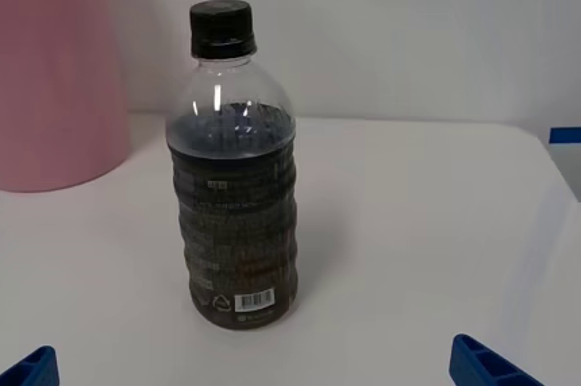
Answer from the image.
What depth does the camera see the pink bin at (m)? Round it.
~0.41 meters
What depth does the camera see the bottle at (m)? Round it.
~0.26 meters
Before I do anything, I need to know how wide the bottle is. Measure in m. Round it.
~0.06 meters
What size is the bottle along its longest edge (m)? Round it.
~0.18 meters
